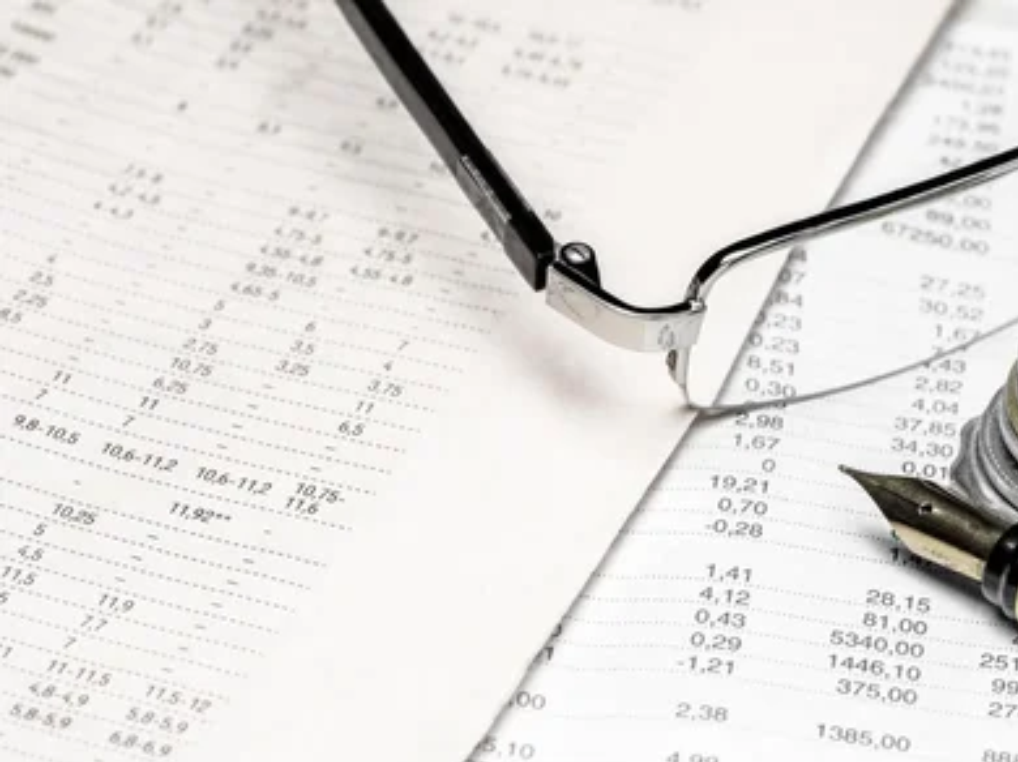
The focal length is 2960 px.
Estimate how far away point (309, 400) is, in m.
0.264
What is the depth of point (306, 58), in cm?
30.2
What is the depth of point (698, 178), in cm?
28.8
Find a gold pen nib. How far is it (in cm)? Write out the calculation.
Position in the image: (933, 523)
Endpoints: (839, 468), (987, 557)
Size in the image = sqrt((987 - 839)^2 + (557 - 468)^2) = 173 px
Physical size: about 1.4 cm
Distance from the camera = focal length * physical size / size in the image = 2960 * 1.4 / 173 = 24.0 cm
